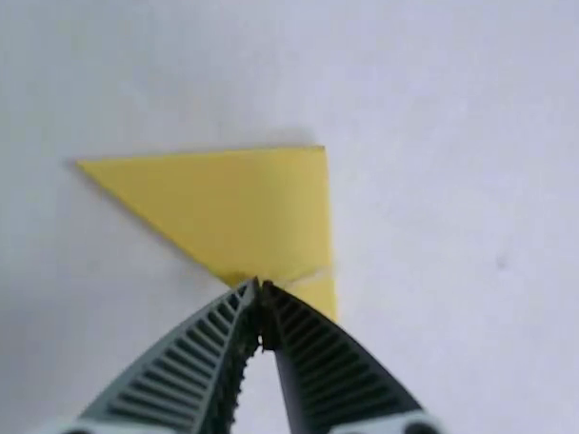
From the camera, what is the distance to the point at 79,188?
5.13 inches

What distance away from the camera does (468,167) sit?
0.147 meters

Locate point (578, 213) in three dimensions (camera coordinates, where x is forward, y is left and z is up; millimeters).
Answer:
(153, -101, 1)

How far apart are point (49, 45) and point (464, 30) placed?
131 mm

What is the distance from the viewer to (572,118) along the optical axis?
0.152 metres

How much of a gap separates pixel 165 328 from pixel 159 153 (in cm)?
5.4

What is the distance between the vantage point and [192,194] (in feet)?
0.438

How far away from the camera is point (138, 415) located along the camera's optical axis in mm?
80

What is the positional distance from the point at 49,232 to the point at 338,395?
97 millimetres

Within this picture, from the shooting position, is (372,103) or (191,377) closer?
(191,377)

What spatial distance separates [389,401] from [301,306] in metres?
0.034

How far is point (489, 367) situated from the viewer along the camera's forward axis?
0.151 m

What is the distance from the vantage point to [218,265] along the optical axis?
135mm

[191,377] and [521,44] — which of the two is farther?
[521,44]

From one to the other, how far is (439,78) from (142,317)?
0.123 m

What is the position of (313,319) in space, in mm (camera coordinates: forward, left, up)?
(106, -6, -25)

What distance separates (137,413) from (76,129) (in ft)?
0.288

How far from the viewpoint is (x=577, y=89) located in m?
0.151

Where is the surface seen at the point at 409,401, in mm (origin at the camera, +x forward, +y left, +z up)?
(84, -23, -36)

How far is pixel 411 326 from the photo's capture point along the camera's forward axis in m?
0.147

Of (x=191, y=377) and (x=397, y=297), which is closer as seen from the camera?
(x=191, y=377)
